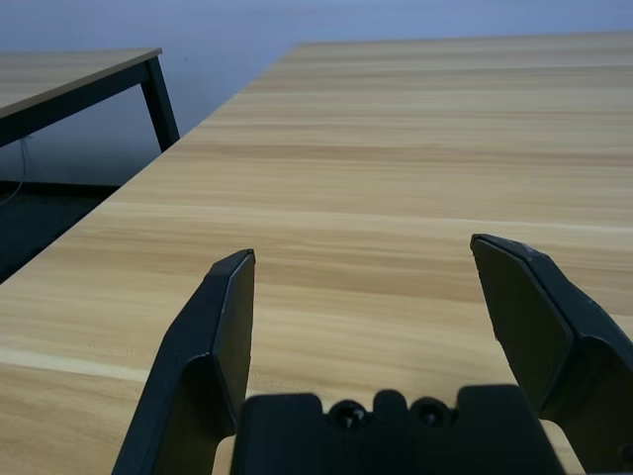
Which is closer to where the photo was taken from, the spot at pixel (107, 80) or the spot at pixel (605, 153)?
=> the spot at pixel (605, 153)
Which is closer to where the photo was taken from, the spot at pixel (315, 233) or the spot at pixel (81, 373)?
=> the spot at pixel (81, 373)
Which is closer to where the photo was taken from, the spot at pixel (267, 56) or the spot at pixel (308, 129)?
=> the spot at pixel (308, 129)
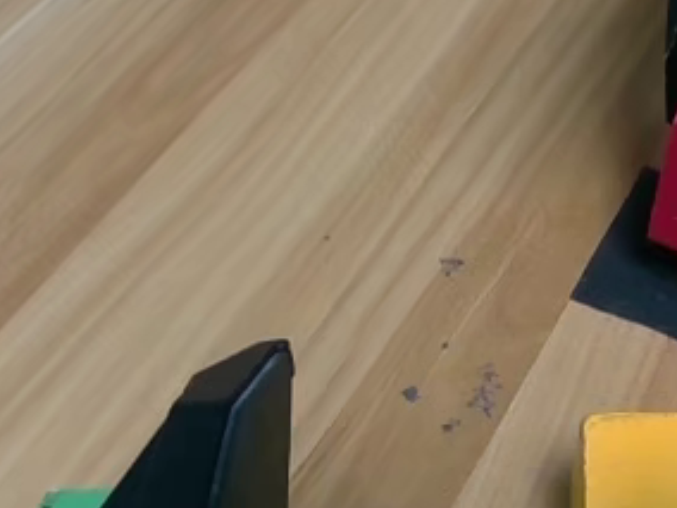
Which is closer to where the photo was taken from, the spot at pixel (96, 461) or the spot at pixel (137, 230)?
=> the spot at pixel (96, 461)
